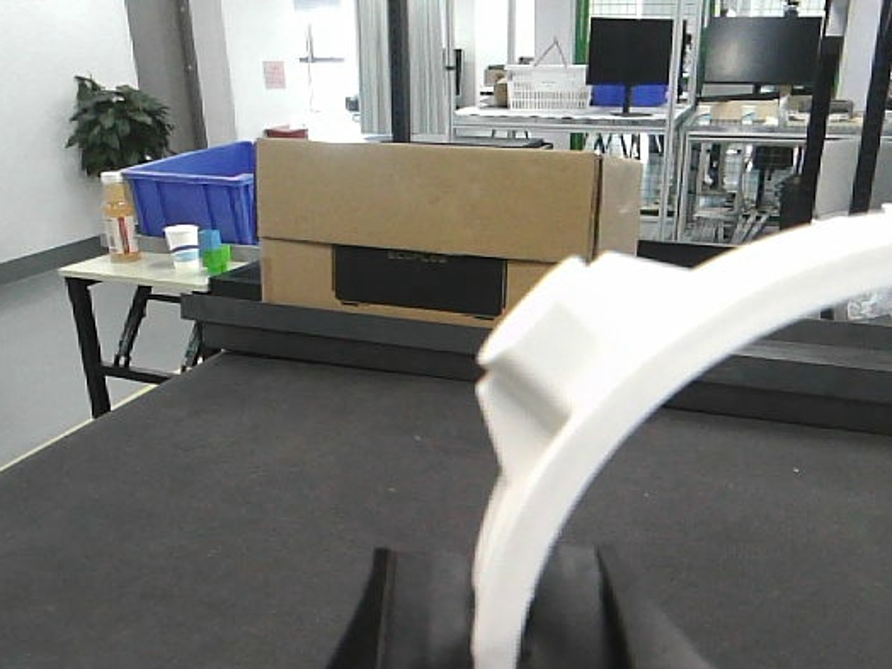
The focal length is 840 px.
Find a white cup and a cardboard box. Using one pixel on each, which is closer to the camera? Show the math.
White cup: pixel (181, 237), depth ≈ 169.2 cm
Cardboard box: pixel (438, 234), depth ≈ 102.5 cm
Depths: 102.5 < 169.2
Answer: cardboard box
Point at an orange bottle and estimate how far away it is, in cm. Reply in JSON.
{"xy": [121, 222], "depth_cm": 172.3}
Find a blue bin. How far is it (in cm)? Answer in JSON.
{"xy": [205, 188], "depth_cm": 173.4}
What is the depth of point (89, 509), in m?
0.788
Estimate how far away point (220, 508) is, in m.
0.783
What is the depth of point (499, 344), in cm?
9.2
